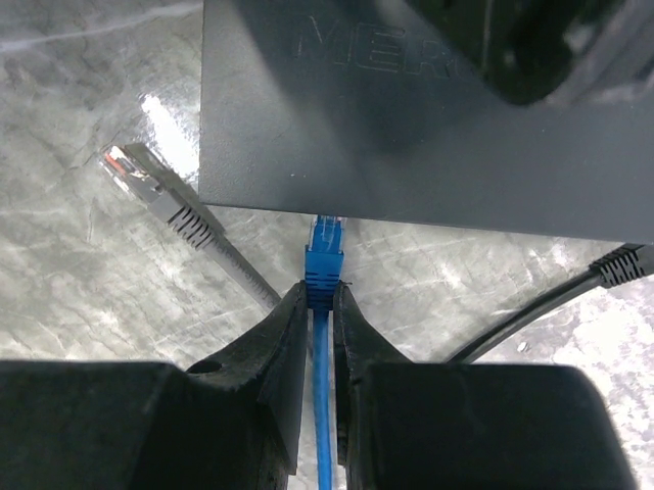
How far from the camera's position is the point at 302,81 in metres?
0.113

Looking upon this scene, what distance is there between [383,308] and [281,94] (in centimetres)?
9.2

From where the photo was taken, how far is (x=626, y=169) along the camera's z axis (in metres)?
0.128

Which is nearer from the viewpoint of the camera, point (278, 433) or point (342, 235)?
point (278, 433)

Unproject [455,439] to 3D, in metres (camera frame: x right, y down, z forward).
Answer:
(0.009, 0.015, 0.030)

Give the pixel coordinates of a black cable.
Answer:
(603, 274)

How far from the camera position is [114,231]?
14.6 centimetres

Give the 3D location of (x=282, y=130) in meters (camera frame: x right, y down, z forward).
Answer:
(-0.015, -0.033, 0.117)

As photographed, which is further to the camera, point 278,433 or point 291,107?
point 291,107

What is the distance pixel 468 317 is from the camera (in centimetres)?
16.8

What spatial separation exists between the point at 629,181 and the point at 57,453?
0.158 m

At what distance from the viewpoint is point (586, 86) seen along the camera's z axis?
1.46 inches

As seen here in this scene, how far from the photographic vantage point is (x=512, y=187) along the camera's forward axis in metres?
0.126

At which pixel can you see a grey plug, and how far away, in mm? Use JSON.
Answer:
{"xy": [128, 168], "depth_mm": 137}

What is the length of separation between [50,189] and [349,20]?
4.58 inches

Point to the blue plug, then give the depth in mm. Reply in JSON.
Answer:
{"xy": [325, 250], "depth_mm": 135}

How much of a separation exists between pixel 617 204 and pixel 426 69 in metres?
0.079

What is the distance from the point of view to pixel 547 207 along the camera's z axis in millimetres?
129

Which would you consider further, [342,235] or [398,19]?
[342,235]

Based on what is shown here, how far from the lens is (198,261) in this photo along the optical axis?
0.497ft
